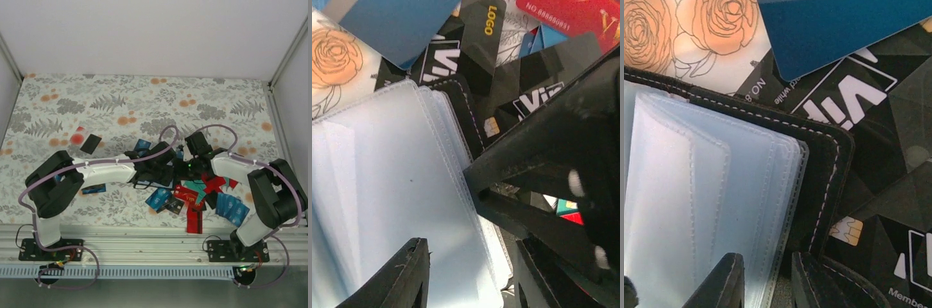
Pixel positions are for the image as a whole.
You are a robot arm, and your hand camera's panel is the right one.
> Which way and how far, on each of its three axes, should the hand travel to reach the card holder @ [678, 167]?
1.3 inches left, 1.0 inches up, 0.8 inches forward.
